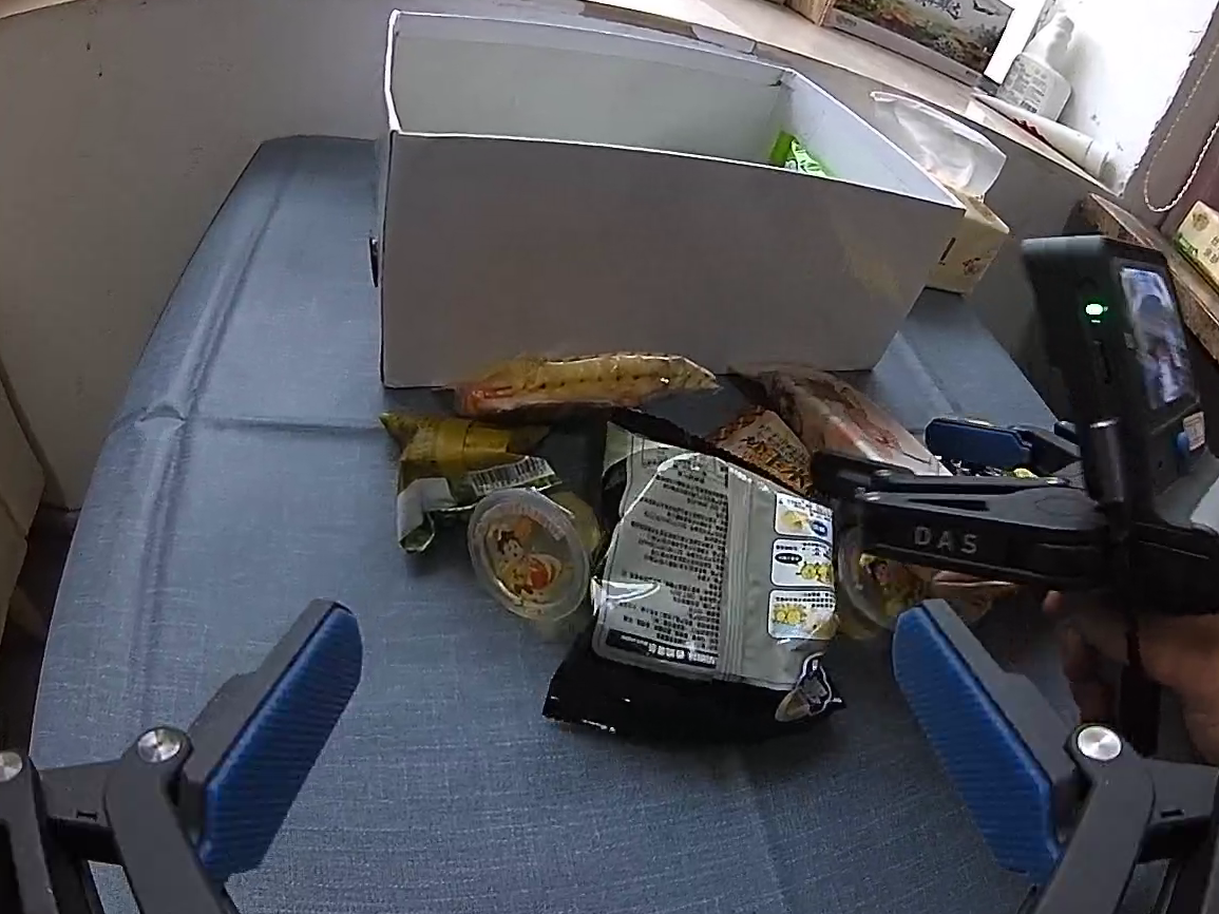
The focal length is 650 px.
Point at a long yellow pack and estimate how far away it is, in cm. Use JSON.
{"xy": [586, 383], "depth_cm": 22.6}
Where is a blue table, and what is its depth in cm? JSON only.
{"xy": [243, 531], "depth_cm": 20.7}
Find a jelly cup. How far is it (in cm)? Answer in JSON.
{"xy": [530, 557], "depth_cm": 21.3}
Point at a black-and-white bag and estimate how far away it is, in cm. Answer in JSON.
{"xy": [707, 584], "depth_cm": 20.4}
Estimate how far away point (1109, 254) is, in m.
0.142
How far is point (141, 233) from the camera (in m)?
0.437
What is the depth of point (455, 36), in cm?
33.9
